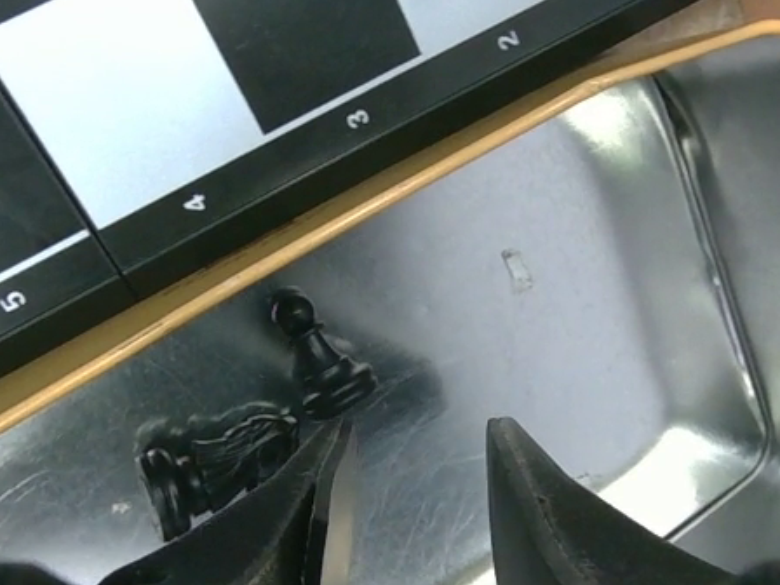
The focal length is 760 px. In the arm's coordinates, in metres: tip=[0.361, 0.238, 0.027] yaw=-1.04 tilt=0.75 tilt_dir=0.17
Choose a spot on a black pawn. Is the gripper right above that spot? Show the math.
Black pawn: pixel (340, 380)
Going straight down, the gripper lands at: (401, 412)
Gap right in the picture ≈ -0.014 m
Gap up in the picture ≈ 0.009 m
Picture right, in the arm's axes = (cos(yaw), sin(yaw)) = (cos(-1.04), sin(-1.04)) = (0.506, -0.862)
Picture up, in the arm's axes = (-sin(yaw), cos(yaw)) = (0.862, 0.506)
Move = gap right × picture right + gap up × picture up = -0.014 × (0.506, -0.862) + 0.009 × (0.862, 0.506) = (0.001, 0.017) m
Target = tip + move = (0.361, 0.238) + (0.001, 0.017) = (0.362, 0.255) m
Distance to move = √(0.001² + 0.017²) = 0.017 m
Lined up (within 0.02 m)? 0.017 < 0.02, so yes
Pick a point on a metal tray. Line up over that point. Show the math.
Metal tray: pixel (617, 289)
Going straight down, the gripper lands at: (401, 412)
Gap right in the picture ≈ 0.051 m
Gap up in the picture ≈ 0.025 m
Picture right, in the arm's axes = (cos(yaw), sin(yaw)) = (cos(-1.04), sin(-1.04)) = (0.506, -0.862)
Picture up, in the arm's axes = (-sin(yaw), cos(yaw)) = (0.862, 0.506)
Move = gap right × picture right + gap up × picture up = 0.051 × (0.506, -0.862) + 0.025 × (0.862, 0.506) = (0.047, -0.031) m
Target = tip + move = (0.361, 0.238) + (0.047, -0.031) = (0.408, 0.207) m
Distance to move = √(0.047² + (-0.031)²) = 0.056 m
Lined up already (within 0.02 m)? 0.056 ≥ 0.02, so no
